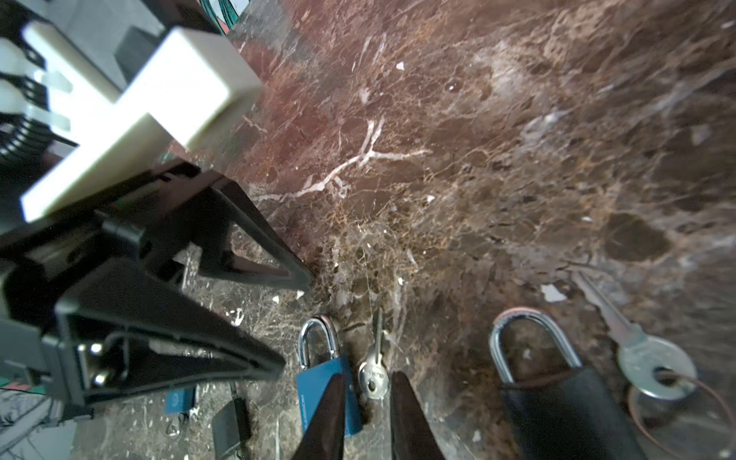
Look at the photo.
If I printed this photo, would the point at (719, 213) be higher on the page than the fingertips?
yes

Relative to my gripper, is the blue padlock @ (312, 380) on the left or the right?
left

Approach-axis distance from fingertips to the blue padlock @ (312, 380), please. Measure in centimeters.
3.3

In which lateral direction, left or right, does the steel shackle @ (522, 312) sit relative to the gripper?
right

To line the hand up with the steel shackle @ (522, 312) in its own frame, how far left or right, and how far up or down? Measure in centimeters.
right: 6.0, up: 2.1

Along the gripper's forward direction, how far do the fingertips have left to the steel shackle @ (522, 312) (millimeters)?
13

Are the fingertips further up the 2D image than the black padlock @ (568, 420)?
yes

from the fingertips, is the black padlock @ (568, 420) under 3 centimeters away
no

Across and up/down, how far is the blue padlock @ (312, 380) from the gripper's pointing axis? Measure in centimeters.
left: 2.7, down: 4.3

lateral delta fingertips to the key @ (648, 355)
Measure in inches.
right: 3.5

